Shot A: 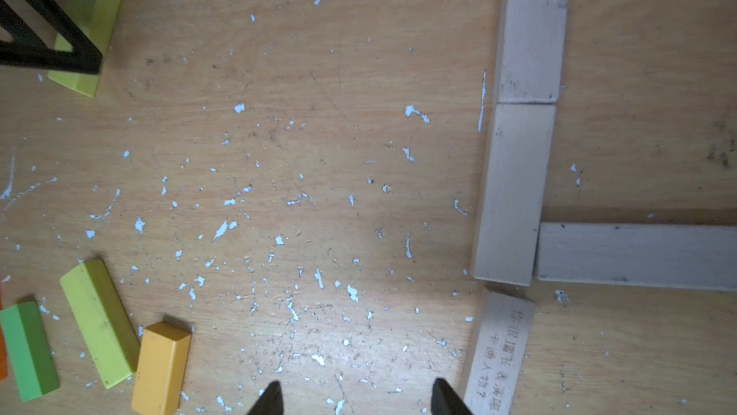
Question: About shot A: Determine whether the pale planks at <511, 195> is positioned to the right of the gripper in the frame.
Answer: yes

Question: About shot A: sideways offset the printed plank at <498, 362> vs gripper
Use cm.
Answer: Probably 8.1cm to the right.

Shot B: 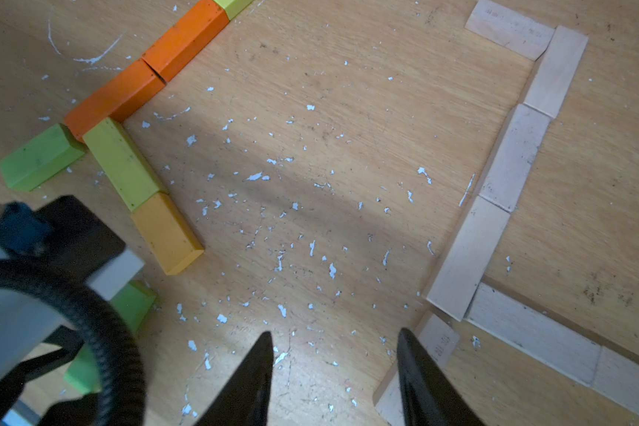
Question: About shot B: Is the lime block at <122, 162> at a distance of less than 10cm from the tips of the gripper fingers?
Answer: no

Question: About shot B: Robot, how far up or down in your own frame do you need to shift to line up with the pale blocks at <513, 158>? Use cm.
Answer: You need 2.5cm up.

